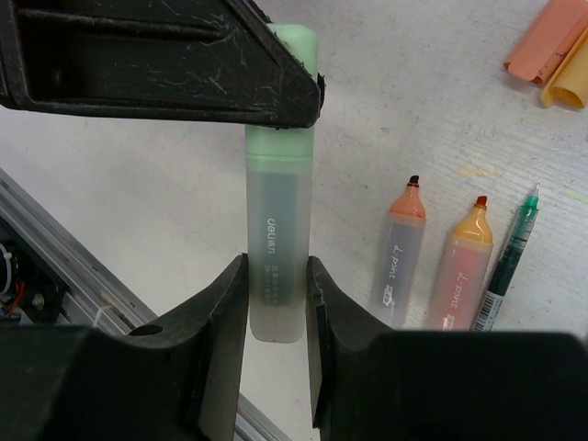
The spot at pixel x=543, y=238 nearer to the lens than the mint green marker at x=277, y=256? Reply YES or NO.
NO.

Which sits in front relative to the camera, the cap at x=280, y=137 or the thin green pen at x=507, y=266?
cap

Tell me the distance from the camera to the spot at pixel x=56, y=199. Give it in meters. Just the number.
0.412

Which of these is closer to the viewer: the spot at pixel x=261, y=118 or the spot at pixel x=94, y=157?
spot at pixel x=261, y=118

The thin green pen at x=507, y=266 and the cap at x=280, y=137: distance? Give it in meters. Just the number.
0.155

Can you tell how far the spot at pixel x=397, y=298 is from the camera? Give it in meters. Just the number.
0.224

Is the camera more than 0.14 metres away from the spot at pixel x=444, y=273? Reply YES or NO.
YES.

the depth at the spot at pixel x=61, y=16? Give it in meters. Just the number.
0.091

